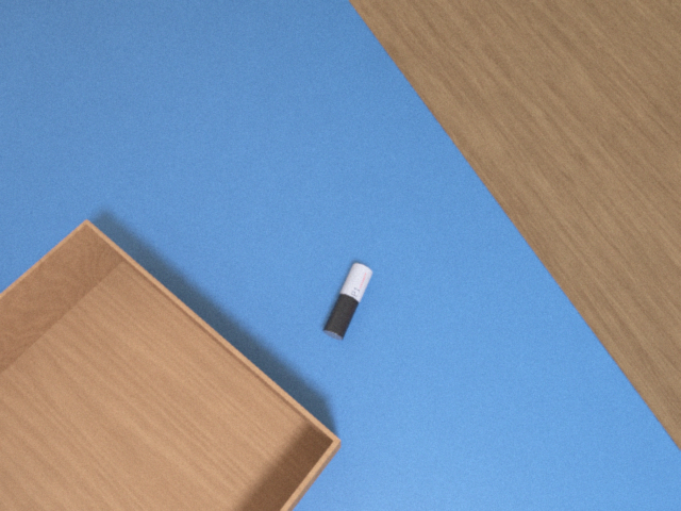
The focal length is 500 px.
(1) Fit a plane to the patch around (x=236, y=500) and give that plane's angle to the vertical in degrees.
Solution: 90°.
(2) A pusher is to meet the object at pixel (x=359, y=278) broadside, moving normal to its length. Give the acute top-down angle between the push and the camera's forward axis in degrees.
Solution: 66°.
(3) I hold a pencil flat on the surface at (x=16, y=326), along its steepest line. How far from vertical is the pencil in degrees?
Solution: 0°.
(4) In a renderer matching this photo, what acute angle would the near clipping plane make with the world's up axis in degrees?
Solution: 66°.
